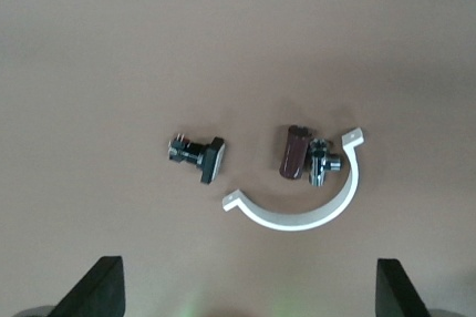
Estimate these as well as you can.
In the gripper's forward direction, the gap from the tips to the white curved bracket measures 39.2 centimetres.
The arm's lateral step to align the jaws with the white curved bracket is 5.5 centimetres to the right.
